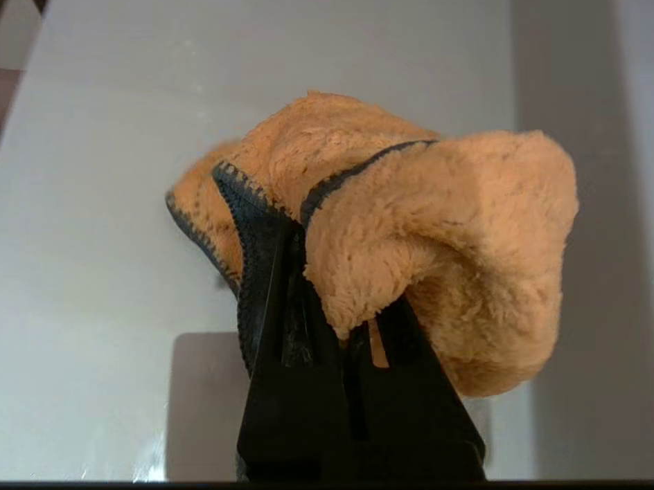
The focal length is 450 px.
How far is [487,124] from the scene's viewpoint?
23.3 cm

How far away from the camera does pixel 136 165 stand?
0.635 feet

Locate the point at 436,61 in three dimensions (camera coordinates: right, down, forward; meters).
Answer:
(0.057, -0.096, 0.242)

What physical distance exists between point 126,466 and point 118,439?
1.0 centimetres

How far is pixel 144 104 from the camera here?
0.669 ft

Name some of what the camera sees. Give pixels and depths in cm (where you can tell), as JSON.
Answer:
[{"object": "towel", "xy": [430, 225]}, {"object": "counter", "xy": [78, 260], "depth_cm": 17.5}]

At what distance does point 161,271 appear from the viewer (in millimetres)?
181

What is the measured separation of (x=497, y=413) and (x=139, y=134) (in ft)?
0.636

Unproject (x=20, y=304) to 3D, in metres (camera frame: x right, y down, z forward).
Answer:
(-0.121, 0.023, 0.166)

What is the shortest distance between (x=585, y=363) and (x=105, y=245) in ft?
0.619

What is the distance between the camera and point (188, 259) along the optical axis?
18.4 cm

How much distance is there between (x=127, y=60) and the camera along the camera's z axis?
0.688ft

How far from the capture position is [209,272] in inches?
7.26

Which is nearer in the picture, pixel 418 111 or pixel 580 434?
pixel 580 434

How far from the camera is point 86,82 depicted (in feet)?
0.662

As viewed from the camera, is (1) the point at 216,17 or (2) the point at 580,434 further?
(1) the point at 216,17

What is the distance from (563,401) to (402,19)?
0.199m
